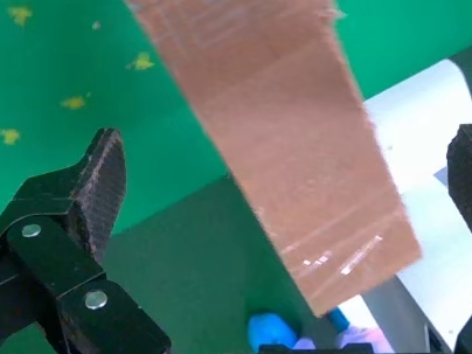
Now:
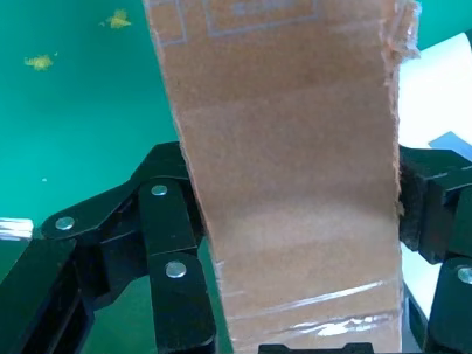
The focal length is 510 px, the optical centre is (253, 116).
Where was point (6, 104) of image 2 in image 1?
[45, 142]
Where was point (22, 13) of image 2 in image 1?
[60, 60]
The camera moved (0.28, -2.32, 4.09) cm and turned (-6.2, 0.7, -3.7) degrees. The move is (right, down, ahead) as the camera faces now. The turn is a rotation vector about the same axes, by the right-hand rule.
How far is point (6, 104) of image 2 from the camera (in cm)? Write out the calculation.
In image 1: (45, 142)
Lens distortion: small
Without the rotation = (45, 142) rotated by (6.2, -0.7, 3.7) degrees = (38, 73)
Parallax in x = 38 - 6 = 32 px
Pixels from centre = 38 - 253 = -215 px
Depth = (focal length * move right - pixels from centre * move ahead) / parallax = (510 * 0.28 - (-215) * 4.09) / 32 = (142.8 - (-879.35)) / 32 = 1022.15 / 32 = 31.9 cm
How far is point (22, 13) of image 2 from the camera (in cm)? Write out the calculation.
In image 1: (60, 60)
Lens distortion: small
Without the rotation = (60, 60) rotated by (6.2, -0.7, 3.7) degrees = (55, -10)
Parallax in x = 55 - 22 = 33 px
Pixels from centre = 55 - 253 = -198 px
Depth = (focal length * move right - pixels from centre * move ahead) / parallax = (510 * 0.28 - (-198) * 4.09) / 33 = (142.8 - (-809.82)) / 33 = 952.62 / 33 = 28.9 cm
